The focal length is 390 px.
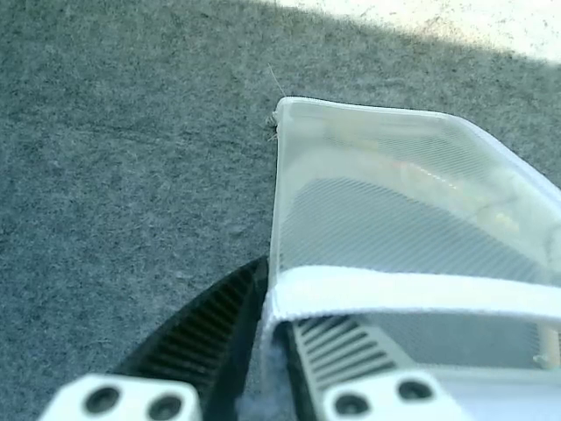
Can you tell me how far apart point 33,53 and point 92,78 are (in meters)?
0.048

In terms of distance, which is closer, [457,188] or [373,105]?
[457,188]

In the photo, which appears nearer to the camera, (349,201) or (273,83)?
(349,201)

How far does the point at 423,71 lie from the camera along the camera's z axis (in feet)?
0.919

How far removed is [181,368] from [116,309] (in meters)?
0.221

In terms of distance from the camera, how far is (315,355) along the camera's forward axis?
8.5 centimetres

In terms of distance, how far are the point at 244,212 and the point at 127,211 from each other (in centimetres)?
8.3

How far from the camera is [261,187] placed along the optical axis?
0.921 feet

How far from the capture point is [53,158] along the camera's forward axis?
0.937 feet

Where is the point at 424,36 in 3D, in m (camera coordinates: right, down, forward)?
(0.102, -0.122, 0.281)

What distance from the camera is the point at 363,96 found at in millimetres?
280

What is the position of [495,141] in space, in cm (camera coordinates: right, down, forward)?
(14.9, -4.7, 27.5)

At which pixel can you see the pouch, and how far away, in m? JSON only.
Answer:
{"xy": [394, 227], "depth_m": 0.228}

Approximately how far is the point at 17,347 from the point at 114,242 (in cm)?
10.3

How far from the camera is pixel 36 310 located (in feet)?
0.933

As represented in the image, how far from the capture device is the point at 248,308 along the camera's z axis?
11.1 cm

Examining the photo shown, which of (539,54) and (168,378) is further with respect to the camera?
(539,54)

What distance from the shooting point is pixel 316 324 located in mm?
94
